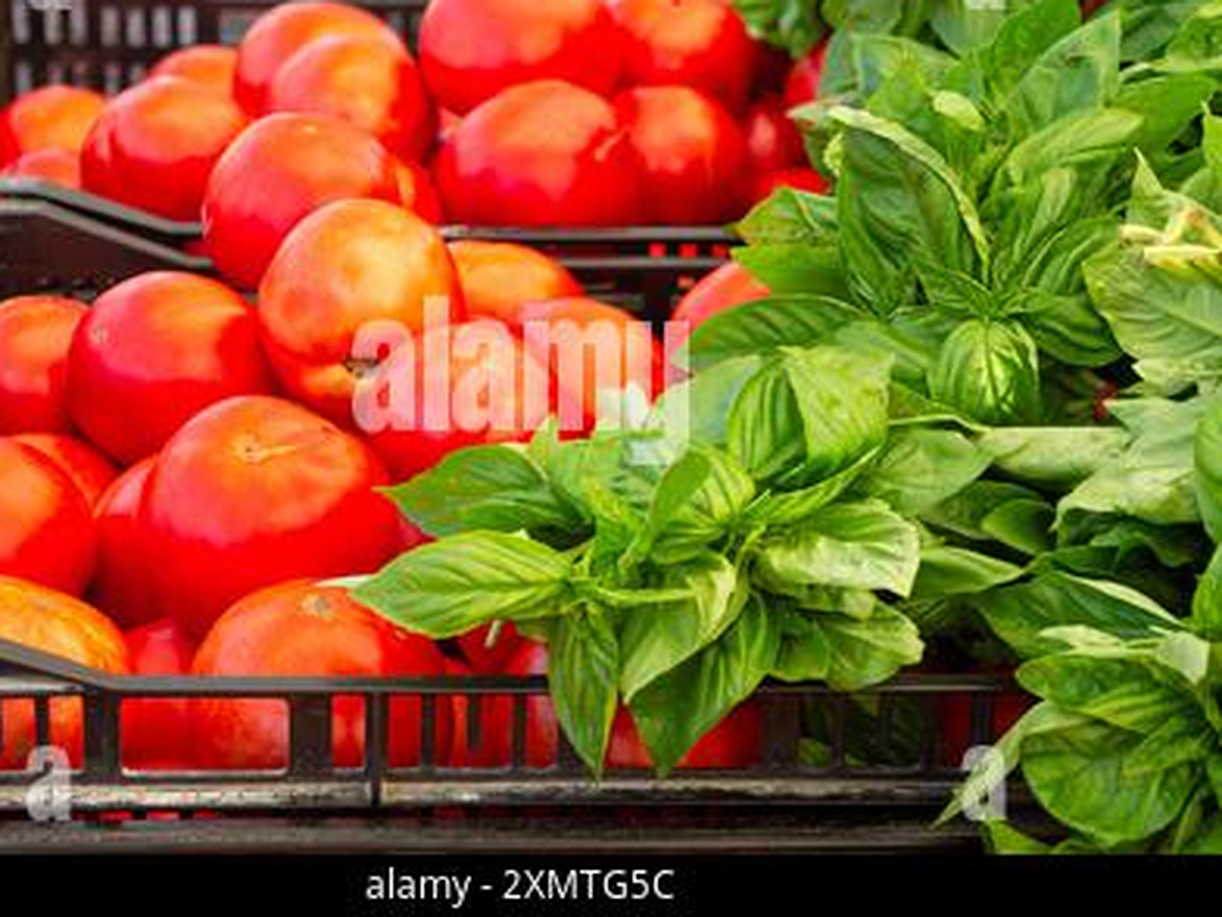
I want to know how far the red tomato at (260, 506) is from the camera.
Approx. 1.14 metres
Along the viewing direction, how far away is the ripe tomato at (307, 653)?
Approx. 1.07 metres
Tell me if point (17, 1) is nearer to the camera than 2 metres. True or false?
True
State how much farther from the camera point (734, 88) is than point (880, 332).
Approx. 0.45 metres
